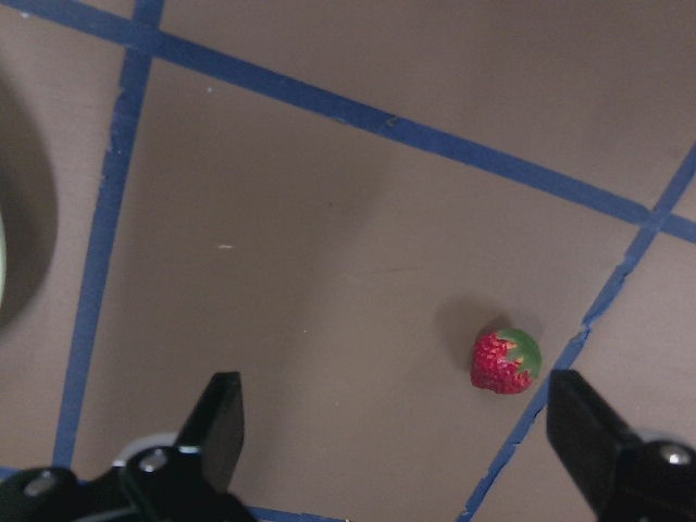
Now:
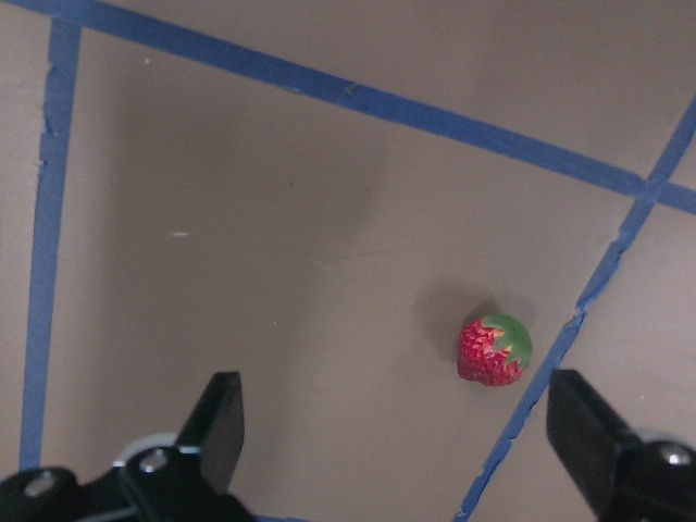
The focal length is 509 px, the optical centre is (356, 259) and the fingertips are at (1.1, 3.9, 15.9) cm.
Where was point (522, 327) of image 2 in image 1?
[533, 341]
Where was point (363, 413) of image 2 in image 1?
[379, 416]
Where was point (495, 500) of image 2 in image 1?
[497, 501]
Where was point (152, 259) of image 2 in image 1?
[197, 268]
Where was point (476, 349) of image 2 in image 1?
[490, 359]
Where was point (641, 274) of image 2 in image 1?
[641, 295]
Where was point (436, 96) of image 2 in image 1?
[468, 130]
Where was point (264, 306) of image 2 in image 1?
[297, 314]
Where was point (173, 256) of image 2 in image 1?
[217, 266]
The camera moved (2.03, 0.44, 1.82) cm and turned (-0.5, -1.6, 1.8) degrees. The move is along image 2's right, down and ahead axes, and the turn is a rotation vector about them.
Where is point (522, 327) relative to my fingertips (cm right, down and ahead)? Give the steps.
Match in image 1: (533, 341)
Lens distortion: small
Without the rotation = (533, 341) rotated by (0.5, 1.6, -1.8) degrees = (551, 331)
Shift in x = 551 - 522 = 29 px
Pixels from centre = 551 - 356 = 195 px
Depth = (focal length * move right - pixels from centre * move ahead) / shift = (509 * 2.03 - 195 * 1.82) / 29 = (1033.27 - 354.9) / 29 = 678.37 / 29 = 23.4 cm
Right of the camera = (x - centre x) * depth / focal length = (522 - 356) * 23.4 / 509 = 7.6 cm
Down from the camera = (y - centre y) * depth / focal length = (327 - 259) * 23.4 / 509 = 3.1 cm
Offset = (right, down, depth) - fingertips = (7.6, 3.1, 23.4) - (1.1, 3.9, 15.9) = (6.5, -0.8, 7.5) cm
Would closing now pinch that exact spot? no
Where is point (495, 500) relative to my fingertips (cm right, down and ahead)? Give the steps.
Match in image 1: (497, 501)
Lens distortion: small
Without the rotation = (497, 501) rotated by (0.5, 1.6, -1.8) degrees = (519, 493)
Shift in x = 519 - 495 = 24 px
Pixels from centre = 519 - 356 = 163 px
Depth = (focal length * move right - pixels from centre * move ahead) / shift = (509 * 2.03 - 163 * 1.82) / 24 = (1033.27 - 296.66) / 24 = 736.61 / 24 = 30.7 cm
Right of the camera = (x - centre x) * depth / focal length = (495 - 356) * 30.7 / 509 = 8.4 cm
Down from the camera = (y - centre y) * depth / focal length = (500 - 259) * 30.7 / 509 = 14.5 cm
Offset = (right, down, depth) - fingertips = (8.4, 14.5, 30.7) - (1.1, 3.9, 15.9) = (7.3, 10.6, 14.8) cm
Would closing now pinch that exact spot? no
